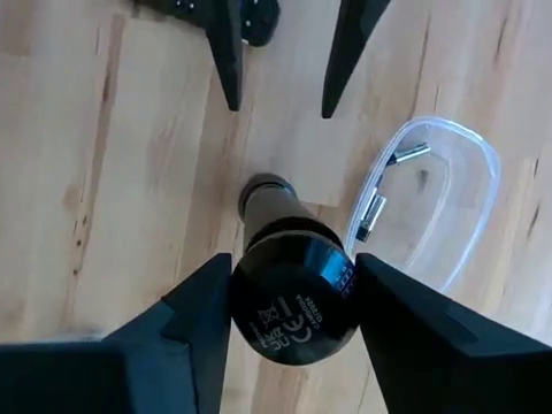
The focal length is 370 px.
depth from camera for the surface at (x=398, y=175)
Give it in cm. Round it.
34 cm.
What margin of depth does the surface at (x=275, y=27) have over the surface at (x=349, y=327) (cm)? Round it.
21 cm.
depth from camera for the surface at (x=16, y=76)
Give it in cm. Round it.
30 cm.
